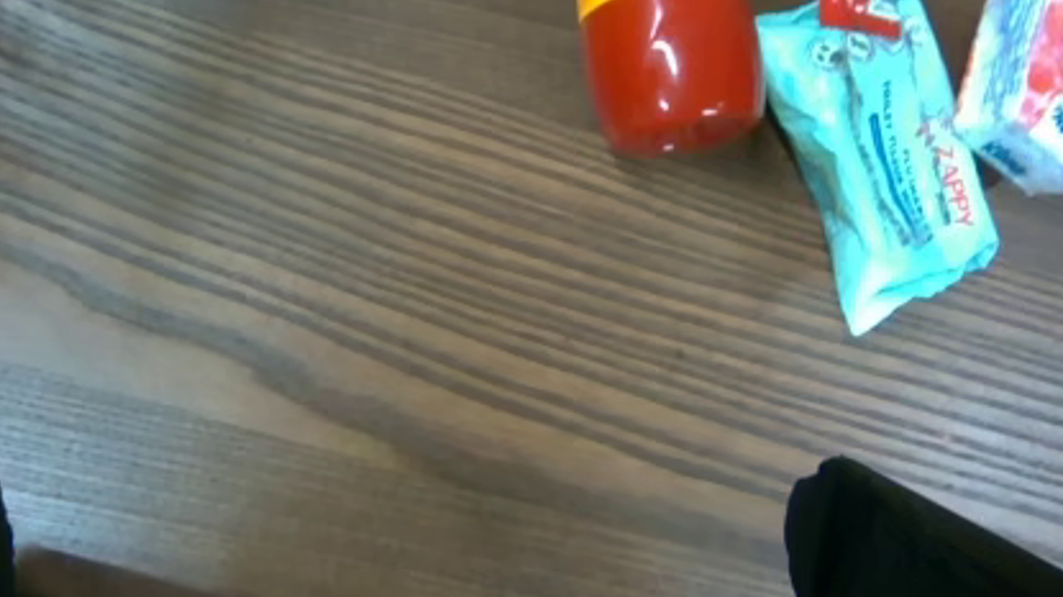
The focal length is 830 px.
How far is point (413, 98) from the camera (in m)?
0.337
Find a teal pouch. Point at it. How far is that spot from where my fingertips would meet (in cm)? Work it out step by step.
Where the fingertips would meet: pixel (401, 506), depth ≈ 9.5 cm
Teal pouch: pixel (861, 103), depth ≈ 31.2 cm
Forward = object depth − fingertip depth = 31.2 − 9.5 = 21.7 cm
Right of the fingertips ≈ 17.2 cm
Down from the fingertips ≈ -7.5 cm
Straight-line distance = √(forward² + right² + down²) = √(21.7² + 17.2² + (-7.5)²) = 28.7 cm
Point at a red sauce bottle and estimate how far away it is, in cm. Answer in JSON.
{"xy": [669, 21], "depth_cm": 28.4}
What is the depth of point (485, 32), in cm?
34.0
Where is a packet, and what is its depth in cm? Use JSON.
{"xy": [1051, 44], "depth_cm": 30.6}
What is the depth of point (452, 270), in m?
0.332
